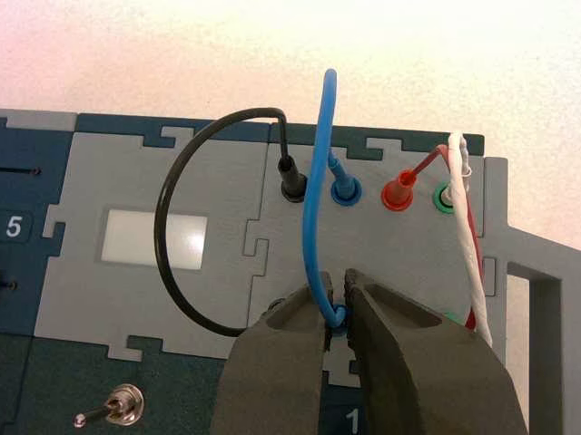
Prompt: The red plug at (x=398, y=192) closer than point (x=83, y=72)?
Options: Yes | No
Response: Yes

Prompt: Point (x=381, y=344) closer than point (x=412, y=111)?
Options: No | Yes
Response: Yes

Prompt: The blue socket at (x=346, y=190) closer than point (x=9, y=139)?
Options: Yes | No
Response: Yes

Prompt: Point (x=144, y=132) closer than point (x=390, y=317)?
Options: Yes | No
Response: No

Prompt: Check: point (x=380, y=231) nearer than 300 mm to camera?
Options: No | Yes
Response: Yes

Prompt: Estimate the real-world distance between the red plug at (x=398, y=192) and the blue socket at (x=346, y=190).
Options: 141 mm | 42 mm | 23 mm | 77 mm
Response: 23 mm

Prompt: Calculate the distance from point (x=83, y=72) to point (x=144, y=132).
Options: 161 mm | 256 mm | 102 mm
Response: 161 mm

